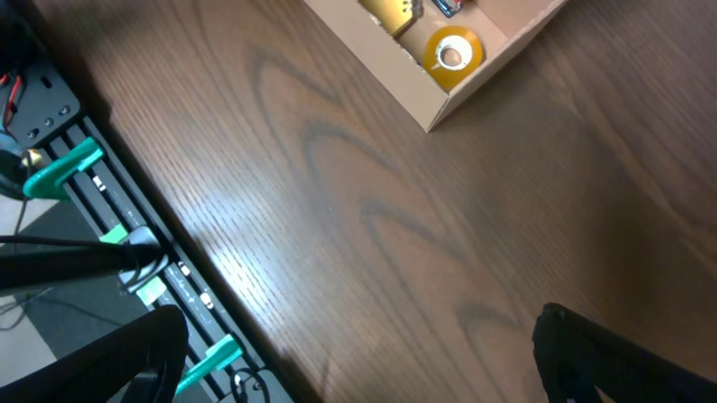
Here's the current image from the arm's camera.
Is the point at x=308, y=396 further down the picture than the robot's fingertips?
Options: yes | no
yes

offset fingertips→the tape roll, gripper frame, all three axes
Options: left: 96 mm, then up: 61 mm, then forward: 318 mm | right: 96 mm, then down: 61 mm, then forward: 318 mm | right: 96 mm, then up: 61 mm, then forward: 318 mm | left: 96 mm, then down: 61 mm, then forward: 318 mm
right: 96 mm, then up: 61 mm, then forward: 318 mm

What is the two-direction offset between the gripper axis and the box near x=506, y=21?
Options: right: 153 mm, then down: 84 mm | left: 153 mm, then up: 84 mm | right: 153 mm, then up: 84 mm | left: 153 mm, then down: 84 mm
right: 153 mm, then up: 84 mm

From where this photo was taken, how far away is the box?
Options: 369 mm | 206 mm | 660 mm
369 mm

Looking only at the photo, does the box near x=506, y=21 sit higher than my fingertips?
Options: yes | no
yes

